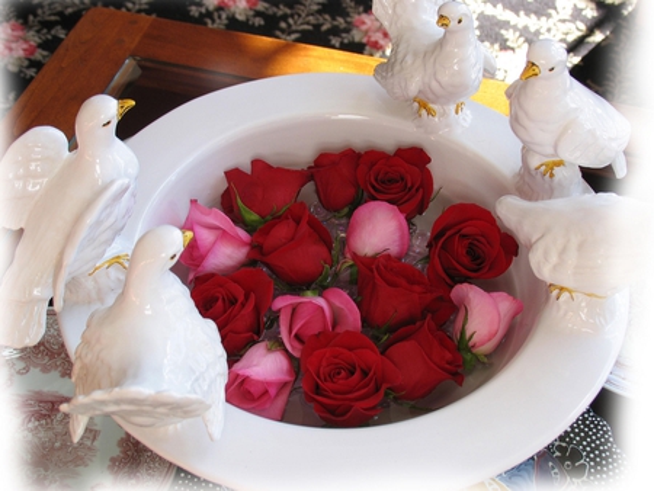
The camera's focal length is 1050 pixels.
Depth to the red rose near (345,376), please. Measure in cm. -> 65.8 cm
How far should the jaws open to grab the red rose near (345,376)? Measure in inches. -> 2.1 in
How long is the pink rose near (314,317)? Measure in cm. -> 5.2 cm
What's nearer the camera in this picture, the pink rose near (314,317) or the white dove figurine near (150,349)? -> the white dove figurine
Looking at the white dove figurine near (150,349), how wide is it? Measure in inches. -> 3.1 in
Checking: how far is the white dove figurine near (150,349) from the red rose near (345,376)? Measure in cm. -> 13.9 cm
